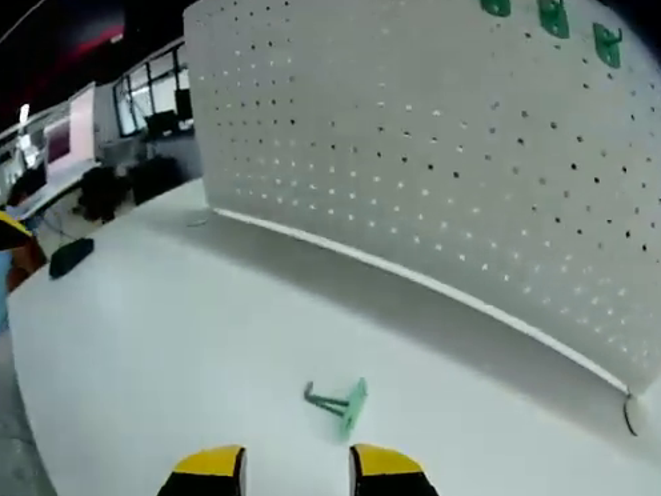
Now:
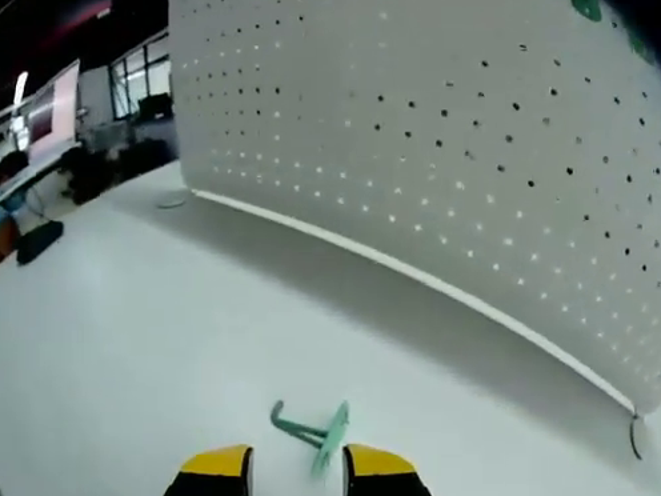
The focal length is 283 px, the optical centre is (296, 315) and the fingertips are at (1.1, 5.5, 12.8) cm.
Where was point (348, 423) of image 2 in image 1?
[366, 395]
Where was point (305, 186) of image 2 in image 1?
[320, 205]
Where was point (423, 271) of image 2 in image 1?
[423, 274]
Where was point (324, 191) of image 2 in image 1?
[337, 209]
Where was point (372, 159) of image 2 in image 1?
[377, 181]
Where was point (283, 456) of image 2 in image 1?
[312, 424]
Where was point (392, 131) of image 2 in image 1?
[391, 157]
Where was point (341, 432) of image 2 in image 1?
[361, 403]
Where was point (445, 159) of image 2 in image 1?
[439, 179]
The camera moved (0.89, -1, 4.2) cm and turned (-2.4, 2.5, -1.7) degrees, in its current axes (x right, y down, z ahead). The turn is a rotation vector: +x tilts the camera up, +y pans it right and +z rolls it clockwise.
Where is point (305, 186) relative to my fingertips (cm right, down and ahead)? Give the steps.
Same point in image 1: (320, 205)
Lens distortion: small
With the camera's turn undone = (320, 205) rotated by (2.4, -2.5, 1.7) degrees = (311, 192)
Parallax in x = 311 - 305 = 6 px, too small to triangulate
Depth ≈ 26.4 cm
Right of the camera ≈ 0.9 cm
Down from the camera ≈ -13.1 cm
Offset = (right, down, depth) - fingertips = (0.9, -13.1, 26.4) - (1.1, 5.5, 12.8) = (-0.2, -18.6, 13.6) cm
Between the fingers? no
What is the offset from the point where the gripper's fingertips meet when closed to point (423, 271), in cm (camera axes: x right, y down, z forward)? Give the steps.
Same point in image 1: (423, 274)
Lens distortion: too large to triangulate
Depth ≈ 24.2 cm
Right of the camera ≈ 11.7 cm
Down from the camera ≈ -4.1 cm
Offset = (right, down, depth) - fingertips = (11.7, -4.1, 24.2) - (1.1, 5.5, 12.8) = (10.6, -9.6, 11.4) cm
Between the fingers? no
